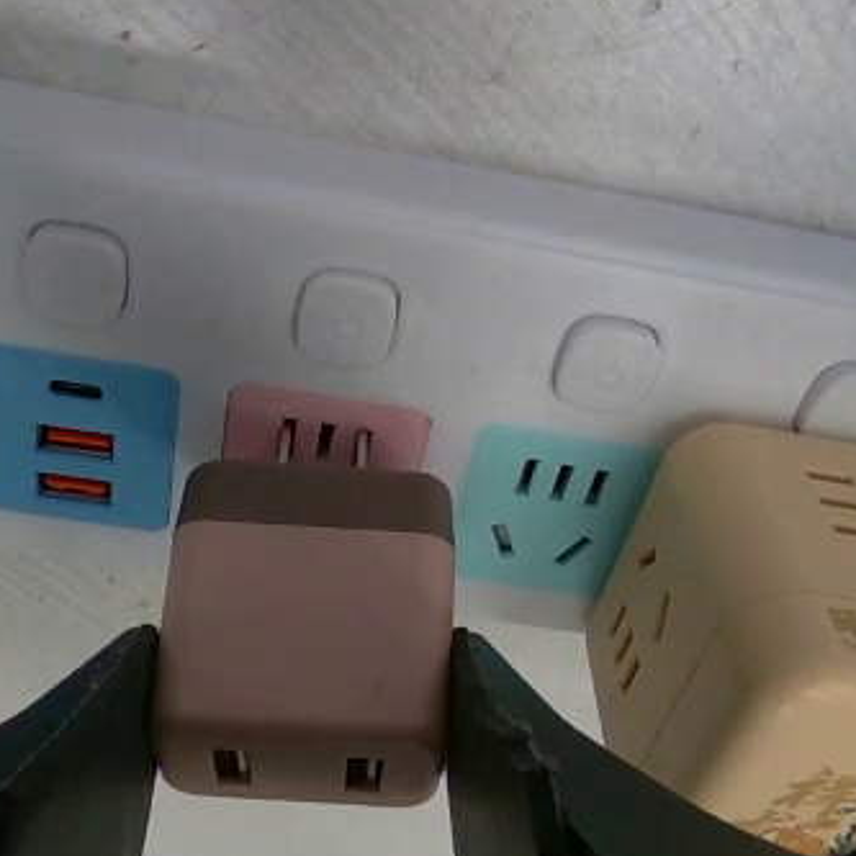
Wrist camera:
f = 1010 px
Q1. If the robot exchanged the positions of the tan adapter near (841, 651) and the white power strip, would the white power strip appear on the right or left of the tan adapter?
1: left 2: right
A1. 2

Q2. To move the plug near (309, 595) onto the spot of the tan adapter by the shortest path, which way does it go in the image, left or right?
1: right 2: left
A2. 1

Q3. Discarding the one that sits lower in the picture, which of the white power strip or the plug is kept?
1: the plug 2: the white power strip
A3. 2

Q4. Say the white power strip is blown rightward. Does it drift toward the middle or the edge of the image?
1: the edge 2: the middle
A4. 2

